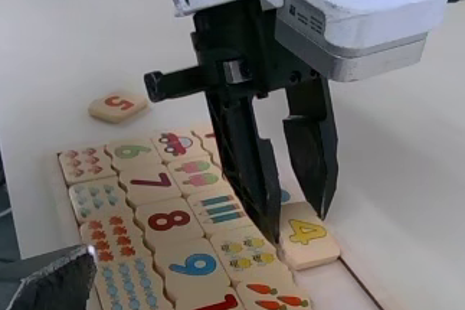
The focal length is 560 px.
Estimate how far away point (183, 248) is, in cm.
26.8
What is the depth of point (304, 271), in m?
0.26
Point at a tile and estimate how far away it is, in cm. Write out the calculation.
Position in the image: (308, 244)
Opposite edges: (280, 240), (325, 229)
Span in the image = √((325 − 280)² + (240 − 229)²) = 46 px
Physical span ≈ 2.4 cm
Depth = focal length × physical span ÷ span in the image = 560 × 2.4 ÷ 46 = 29.2 cm
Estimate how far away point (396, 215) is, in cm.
29.9
